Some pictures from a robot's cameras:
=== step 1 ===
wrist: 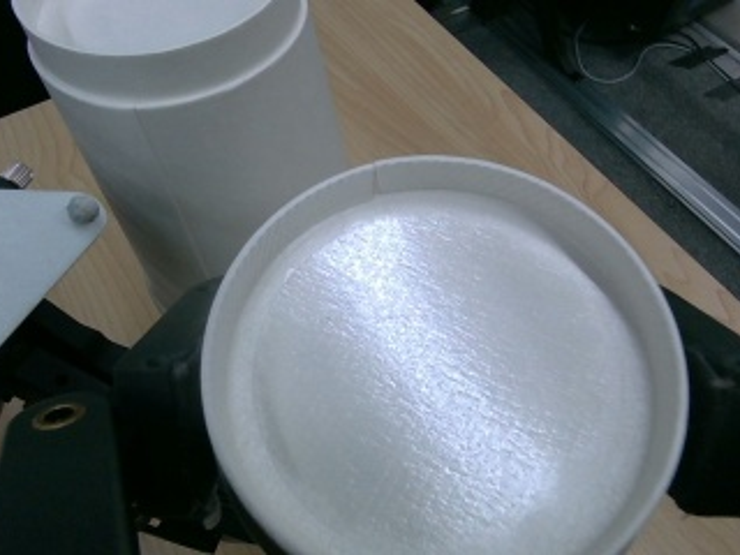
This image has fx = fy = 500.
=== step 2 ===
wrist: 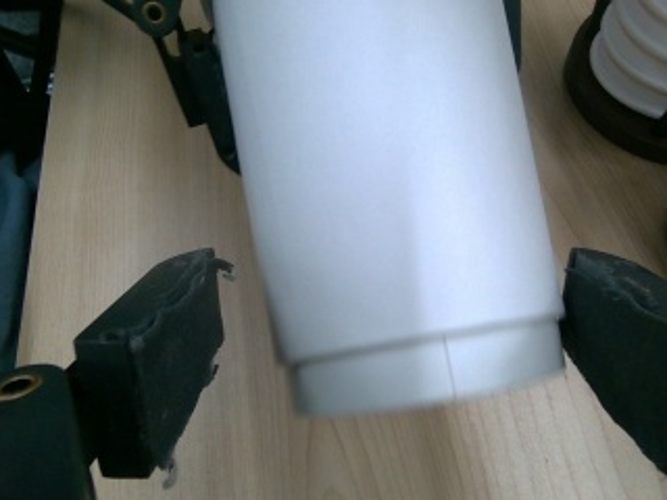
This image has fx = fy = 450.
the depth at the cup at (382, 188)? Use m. 0.081 metres
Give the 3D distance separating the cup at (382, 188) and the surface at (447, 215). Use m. 0.012 metres
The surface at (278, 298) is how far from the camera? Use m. 0.098 metres
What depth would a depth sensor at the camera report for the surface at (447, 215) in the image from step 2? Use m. 0.079 metres
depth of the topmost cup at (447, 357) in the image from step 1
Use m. 0.079 metres
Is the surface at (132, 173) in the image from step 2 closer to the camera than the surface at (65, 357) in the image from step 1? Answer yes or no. No
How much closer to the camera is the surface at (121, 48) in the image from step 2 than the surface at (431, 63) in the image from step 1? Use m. 0.172 metres
